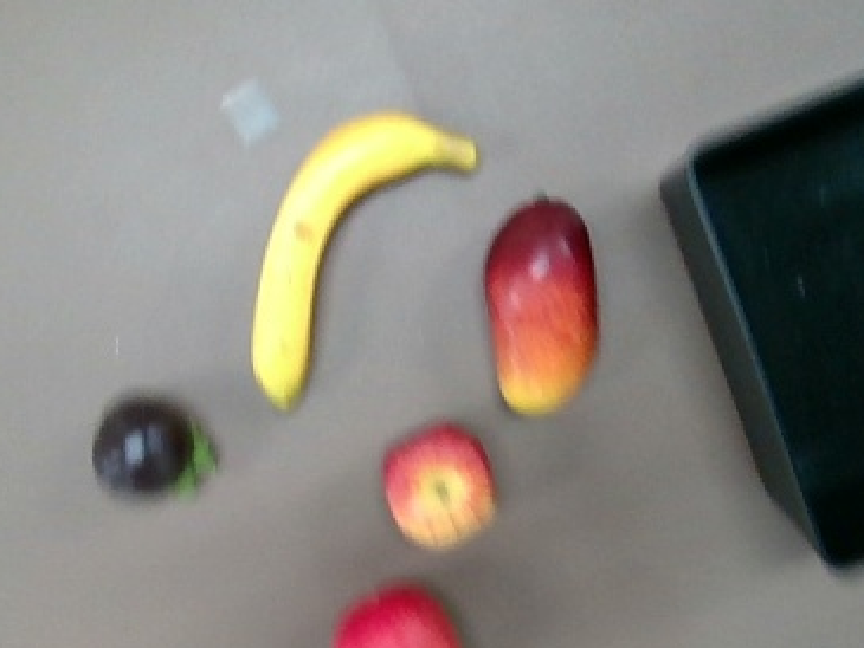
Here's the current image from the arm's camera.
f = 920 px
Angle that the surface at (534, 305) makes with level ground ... 16 degrees
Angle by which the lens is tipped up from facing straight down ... 5 degrees
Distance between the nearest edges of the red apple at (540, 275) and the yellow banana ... 1.4 in
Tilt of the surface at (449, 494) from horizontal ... 8 degrees
